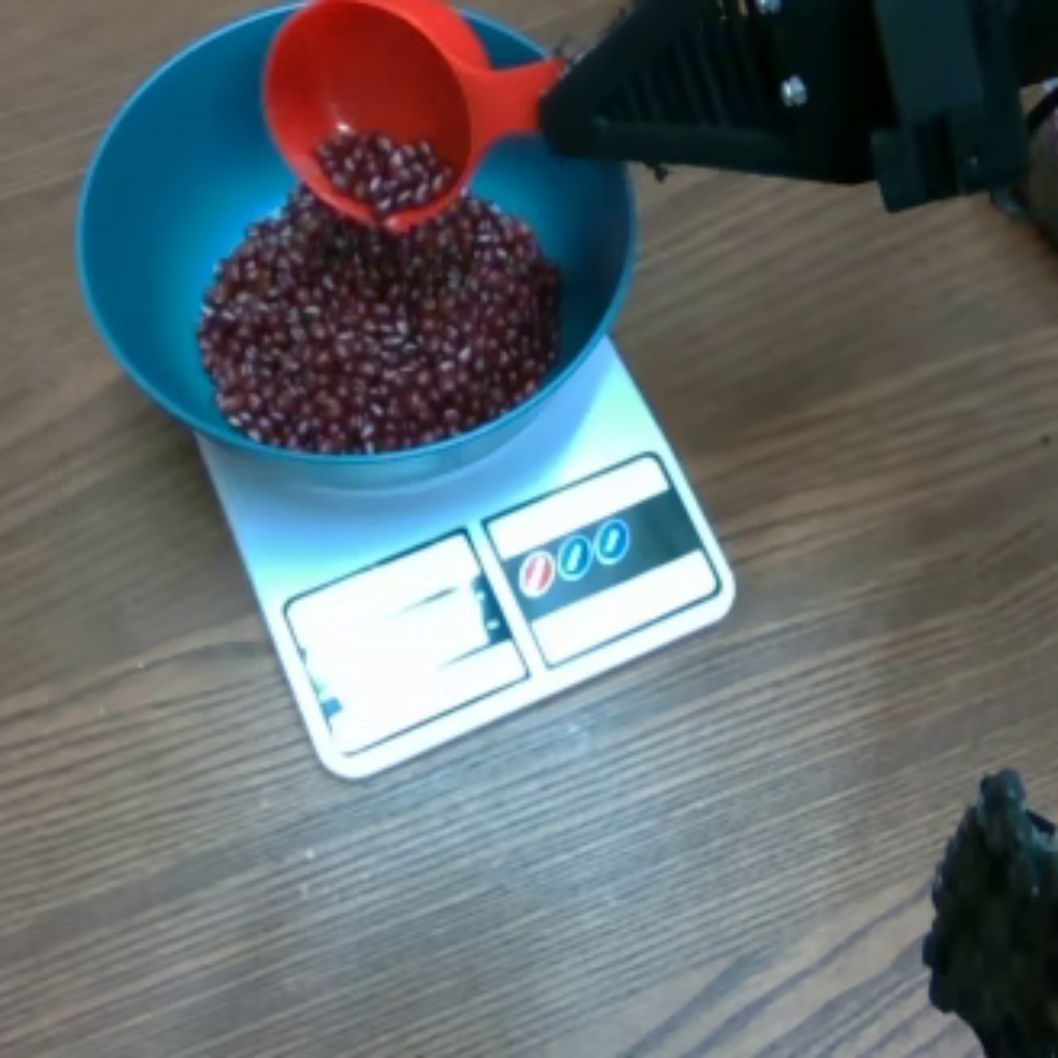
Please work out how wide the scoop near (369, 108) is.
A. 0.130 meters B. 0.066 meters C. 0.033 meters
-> B
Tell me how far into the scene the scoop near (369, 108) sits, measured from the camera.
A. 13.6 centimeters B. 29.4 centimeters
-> B
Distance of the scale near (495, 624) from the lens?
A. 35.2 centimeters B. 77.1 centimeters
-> A
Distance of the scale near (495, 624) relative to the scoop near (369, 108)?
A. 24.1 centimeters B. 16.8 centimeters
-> B
